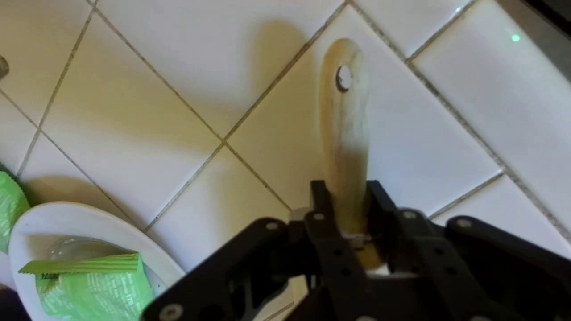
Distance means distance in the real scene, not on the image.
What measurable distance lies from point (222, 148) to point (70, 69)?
0.123 metres

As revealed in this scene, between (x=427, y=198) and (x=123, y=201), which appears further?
(x=123, y=201)

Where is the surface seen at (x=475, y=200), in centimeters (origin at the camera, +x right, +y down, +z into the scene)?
(9.5, 1.9, 16.6)

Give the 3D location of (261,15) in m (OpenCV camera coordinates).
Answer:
(-0.014, -0.077, 0.170)

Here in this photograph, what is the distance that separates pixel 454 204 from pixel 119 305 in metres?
0.243

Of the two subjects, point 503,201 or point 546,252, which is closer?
point 546,252

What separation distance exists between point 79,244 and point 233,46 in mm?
197

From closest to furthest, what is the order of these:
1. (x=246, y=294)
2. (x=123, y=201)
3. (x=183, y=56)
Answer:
(x=246, y=294) → (x=183, y=56) → (x=123, y=201)

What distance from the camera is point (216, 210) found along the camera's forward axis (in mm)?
224

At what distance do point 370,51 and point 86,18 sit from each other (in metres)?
0.177

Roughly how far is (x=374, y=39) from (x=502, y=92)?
62 millimetres

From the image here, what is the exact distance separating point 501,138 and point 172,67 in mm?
181

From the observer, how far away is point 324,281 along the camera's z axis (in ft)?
0.281

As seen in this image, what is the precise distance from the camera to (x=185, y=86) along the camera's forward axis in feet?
0.654

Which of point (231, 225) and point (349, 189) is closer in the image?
point (349, 189)

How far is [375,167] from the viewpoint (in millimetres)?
177

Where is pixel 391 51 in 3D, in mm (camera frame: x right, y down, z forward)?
(49, -53, 156)

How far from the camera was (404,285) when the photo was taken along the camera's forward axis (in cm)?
9.3

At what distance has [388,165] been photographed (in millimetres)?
174

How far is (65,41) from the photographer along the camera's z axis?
0.217 m

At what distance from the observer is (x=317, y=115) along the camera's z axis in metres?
0.178

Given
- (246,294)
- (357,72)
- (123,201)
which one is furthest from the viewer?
(123,201)

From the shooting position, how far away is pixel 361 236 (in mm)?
151
